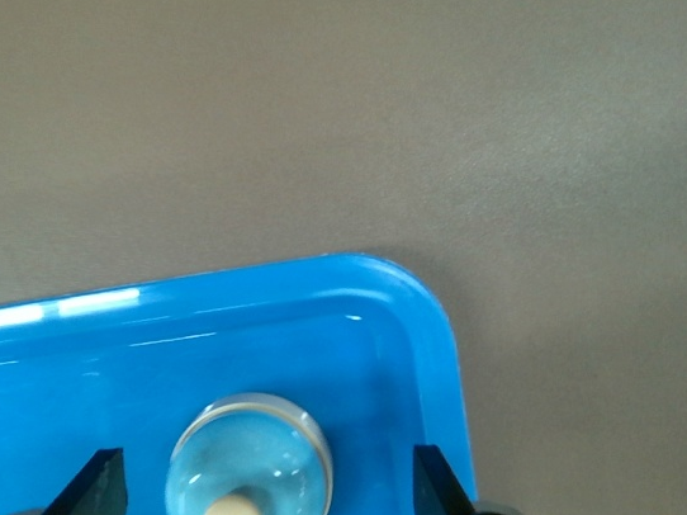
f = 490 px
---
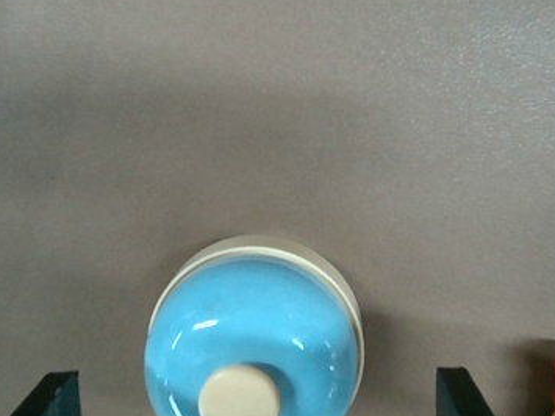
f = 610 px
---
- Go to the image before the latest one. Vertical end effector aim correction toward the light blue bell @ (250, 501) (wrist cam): down
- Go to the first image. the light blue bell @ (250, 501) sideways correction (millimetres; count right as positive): -6
